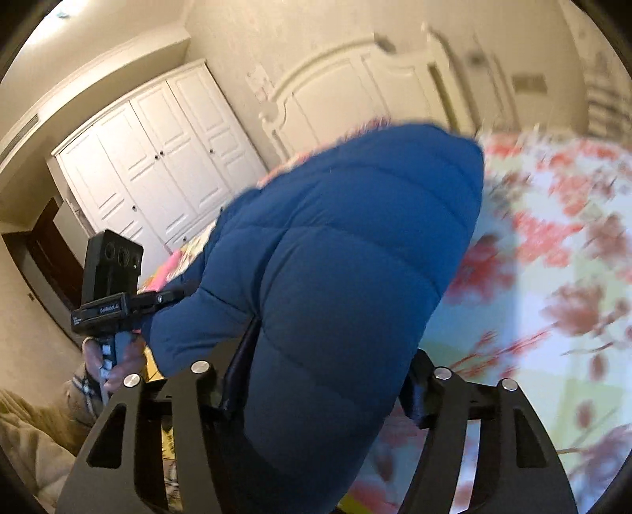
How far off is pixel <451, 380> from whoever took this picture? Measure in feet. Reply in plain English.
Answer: 0.2 feet or so.
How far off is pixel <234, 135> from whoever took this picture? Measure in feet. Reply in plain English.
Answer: 6.6 feet or so.
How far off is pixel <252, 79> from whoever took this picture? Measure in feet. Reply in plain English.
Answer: 5.0 feet or so.
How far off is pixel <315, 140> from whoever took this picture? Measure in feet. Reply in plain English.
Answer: 5.2 feet or so.
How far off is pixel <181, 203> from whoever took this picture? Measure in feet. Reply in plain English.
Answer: 6.1 feet or so.
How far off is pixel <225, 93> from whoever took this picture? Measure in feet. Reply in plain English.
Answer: 6.0 feet or so.
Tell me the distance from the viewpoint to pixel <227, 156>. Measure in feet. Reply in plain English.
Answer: 6.6 feet or so.
